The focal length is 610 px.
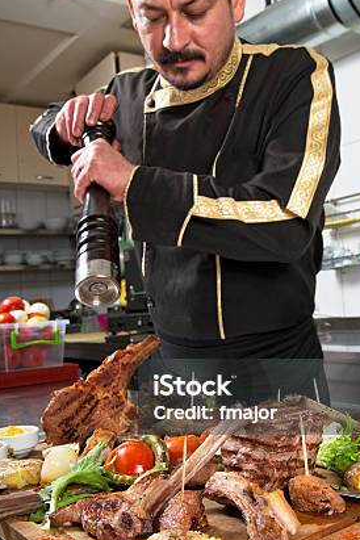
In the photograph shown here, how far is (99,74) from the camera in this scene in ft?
15.2

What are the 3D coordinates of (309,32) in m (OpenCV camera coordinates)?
(0.61, -1.13, 2.85)

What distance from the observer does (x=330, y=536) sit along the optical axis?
2.19ft

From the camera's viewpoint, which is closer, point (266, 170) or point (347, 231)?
point (266, 170)

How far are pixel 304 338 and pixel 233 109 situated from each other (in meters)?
0.55

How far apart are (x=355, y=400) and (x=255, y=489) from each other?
1.61 meters

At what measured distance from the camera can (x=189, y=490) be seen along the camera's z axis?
2.41 ft

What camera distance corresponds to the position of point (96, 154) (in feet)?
3.38

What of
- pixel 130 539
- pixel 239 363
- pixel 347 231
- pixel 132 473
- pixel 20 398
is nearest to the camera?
pixel 130 539

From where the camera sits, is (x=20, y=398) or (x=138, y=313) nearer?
(x=20, y=398)

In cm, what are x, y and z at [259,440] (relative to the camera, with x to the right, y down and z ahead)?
(10, 22, 79)

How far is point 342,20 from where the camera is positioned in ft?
8.80

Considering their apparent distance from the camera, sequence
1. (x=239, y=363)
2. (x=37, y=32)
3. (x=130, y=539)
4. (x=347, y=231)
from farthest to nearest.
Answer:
(x=37, y=32) > (x=347, y=231) > (x=239, y=363) > (x=130, y=539)

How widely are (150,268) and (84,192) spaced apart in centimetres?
46

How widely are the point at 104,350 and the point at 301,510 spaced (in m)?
2.40

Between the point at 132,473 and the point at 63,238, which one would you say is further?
the point at 63,238

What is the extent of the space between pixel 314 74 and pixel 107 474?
34.9 inches

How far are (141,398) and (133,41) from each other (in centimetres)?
395

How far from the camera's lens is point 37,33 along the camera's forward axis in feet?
14.1

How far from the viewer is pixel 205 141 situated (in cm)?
140

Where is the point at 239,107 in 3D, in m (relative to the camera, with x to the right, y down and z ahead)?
(0.13, -0.36, 1.34)

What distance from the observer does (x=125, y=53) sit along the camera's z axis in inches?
178

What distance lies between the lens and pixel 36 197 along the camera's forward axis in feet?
19.5
